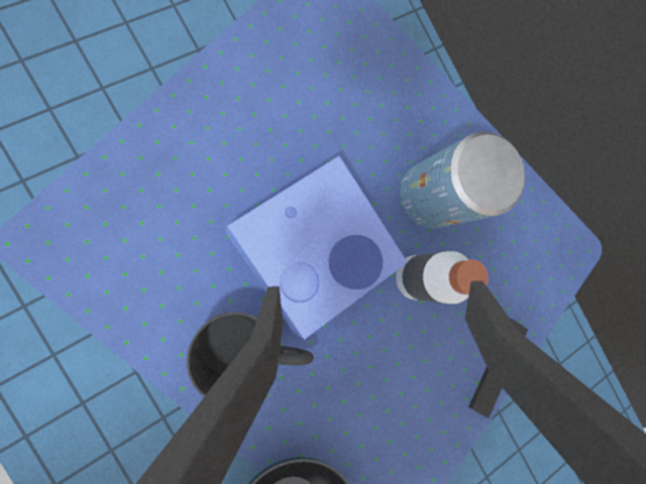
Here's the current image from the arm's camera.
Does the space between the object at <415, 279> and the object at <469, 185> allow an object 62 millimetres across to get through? no
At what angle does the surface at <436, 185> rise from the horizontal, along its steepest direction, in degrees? 90
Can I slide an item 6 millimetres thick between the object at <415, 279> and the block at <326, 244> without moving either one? yes
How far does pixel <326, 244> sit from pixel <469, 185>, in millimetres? 133
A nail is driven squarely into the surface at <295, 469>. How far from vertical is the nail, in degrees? 33
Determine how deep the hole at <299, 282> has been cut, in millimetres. 6
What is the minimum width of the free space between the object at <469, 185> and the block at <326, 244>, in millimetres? 48
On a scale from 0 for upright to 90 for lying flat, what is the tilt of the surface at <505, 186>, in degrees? 90
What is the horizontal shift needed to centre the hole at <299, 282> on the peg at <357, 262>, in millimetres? 54
